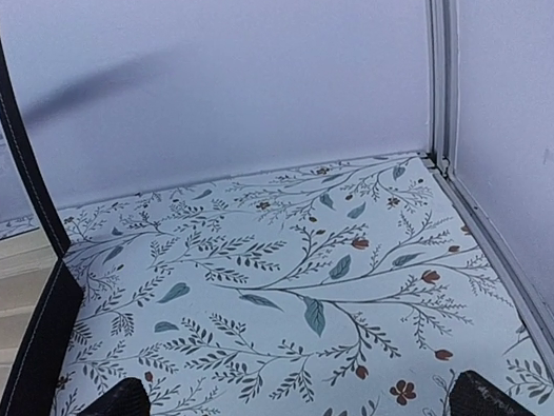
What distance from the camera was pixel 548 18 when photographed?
0.655 ft

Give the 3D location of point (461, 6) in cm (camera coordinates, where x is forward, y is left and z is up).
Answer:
(33.8, -21.4, 23.9)

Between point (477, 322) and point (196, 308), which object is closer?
point (477, 322)

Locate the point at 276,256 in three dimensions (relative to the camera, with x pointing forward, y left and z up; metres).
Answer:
(0.326, 0.001, -0.044)

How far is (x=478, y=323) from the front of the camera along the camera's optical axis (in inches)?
8.69

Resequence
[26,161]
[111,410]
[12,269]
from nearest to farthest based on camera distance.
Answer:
[111,410]
[26,161]
[12,269]

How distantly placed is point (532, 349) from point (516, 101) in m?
0.225

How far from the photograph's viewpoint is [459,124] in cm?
42.2

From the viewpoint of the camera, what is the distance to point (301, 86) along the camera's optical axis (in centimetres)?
43.2

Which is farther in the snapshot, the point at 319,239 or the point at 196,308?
the point at 319,239

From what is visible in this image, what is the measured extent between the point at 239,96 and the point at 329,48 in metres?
0.127

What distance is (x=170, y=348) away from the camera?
0.257m

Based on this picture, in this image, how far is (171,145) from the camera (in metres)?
0.478

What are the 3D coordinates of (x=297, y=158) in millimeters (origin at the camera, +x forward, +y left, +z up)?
(486, -28, 67)

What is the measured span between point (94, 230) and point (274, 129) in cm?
27.2

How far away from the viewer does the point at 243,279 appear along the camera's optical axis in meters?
0.308

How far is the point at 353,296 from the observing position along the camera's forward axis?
27.0 cm

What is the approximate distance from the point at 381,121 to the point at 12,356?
0.509 meters

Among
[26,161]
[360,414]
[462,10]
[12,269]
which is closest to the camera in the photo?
[360,414]

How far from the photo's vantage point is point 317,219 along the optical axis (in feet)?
1.184

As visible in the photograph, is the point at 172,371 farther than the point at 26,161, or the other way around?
the point at 26,161

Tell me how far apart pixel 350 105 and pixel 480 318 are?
312 millimetres

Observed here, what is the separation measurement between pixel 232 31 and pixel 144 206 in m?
0.248
